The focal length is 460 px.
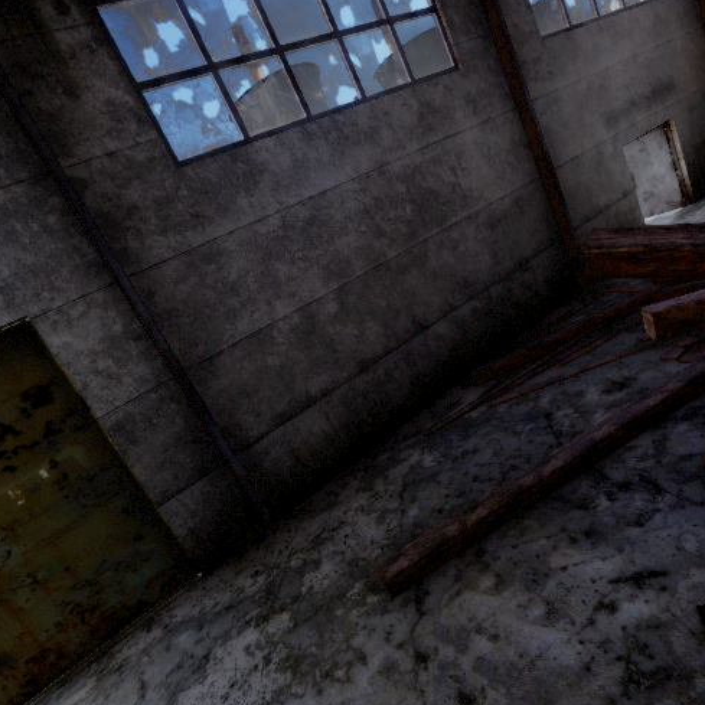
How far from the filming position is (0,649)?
16.2ft

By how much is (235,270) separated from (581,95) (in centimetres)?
866

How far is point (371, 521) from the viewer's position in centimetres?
542

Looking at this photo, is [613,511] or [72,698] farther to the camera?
[72,698]

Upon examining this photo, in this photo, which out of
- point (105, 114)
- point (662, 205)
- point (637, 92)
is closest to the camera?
point (105, 114)

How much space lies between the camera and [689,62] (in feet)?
41.3

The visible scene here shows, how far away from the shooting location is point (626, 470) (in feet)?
14.2

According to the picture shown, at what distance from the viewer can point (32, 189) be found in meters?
5.26

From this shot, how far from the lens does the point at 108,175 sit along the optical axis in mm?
5663

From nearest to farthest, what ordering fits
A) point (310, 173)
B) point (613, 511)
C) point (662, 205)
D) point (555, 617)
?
point (555, 617), point (613, 511), point (310, 173), point (662, 205)

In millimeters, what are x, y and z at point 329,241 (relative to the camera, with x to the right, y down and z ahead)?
(-361, -1656, 7123)

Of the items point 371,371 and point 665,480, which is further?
point 371,371

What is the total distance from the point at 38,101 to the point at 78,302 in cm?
227

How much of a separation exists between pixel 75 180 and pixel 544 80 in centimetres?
890

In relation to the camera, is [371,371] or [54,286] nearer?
[54,286]

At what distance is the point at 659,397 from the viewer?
15.8ft

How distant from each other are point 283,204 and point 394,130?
247 centimetres

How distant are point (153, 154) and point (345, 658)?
6035mm

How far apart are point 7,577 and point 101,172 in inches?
192

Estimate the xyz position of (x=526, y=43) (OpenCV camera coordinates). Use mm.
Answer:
(3358, -5930, 9525)

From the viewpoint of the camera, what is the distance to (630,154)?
13.1 m

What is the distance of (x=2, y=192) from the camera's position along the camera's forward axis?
5.12 metres

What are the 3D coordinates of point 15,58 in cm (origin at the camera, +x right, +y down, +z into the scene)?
(-376, -325, 527)
